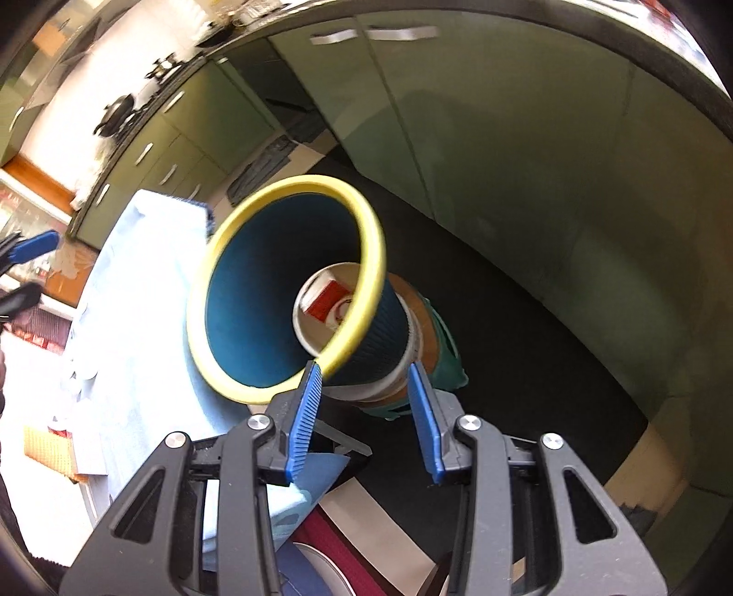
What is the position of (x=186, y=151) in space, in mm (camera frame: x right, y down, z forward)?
(-986, -826, 1178)

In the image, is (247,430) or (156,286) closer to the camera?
(247,430)

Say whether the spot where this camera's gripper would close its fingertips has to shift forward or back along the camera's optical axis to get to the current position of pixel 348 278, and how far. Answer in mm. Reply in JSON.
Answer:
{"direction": "forward", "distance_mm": 196}

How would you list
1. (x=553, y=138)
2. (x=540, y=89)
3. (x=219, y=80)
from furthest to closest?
(x=219, y=80)
(x=553, y=138)
(x=540, y=89)

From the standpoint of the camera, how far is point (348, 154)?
0.96m

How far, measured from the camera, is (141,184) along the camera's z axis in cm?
111.0

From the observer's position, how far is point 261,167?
1.46 metres

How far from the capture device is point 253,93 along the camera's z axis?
41.91 inches

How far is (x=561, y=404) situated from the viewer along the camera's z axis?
1.907 feet

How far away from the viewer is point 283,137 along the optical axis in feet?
4.93

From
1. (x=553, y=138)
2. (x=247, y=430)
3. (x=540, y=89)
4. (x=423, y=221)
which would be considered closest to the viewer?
(x=247, y=430)

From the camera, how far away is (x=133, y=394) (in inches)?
8.80

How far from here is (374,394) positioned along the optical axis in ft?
1.44

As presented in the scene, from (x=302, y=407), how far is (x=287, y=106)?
1197 mm

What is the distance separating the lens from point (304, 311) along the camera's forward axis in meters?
0.32

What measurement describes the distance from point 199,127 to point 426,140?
135.2 cm

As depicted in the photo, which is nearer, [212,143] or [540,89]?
[540,89]

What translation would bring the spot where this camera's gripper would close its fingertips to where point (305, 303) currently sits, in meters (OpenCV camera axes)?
(-0.068, -0.033, 0.196)

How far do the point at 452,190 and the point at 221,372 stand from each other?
1.959ft

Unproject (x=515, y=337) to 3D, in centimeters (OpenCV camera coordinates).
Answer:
(41.5, 10.2, 68.7)

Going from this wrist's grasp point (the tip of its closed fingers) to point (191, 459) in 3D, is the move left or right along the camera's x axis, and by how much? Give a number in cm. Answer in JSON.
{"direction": "left", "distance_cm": 5.2}

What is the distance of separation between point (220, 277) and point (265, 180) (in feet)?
4.30

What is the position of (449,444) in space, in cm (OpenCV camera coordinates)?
(2.5, 4.1, 7.0)

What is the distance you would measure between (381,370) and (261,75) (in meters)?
1.10

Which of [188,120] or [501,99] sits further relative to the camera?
[188,120]

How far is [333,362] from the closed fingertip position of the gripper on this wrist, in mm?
70

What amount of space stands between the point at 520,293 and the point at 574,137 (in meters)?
0.56
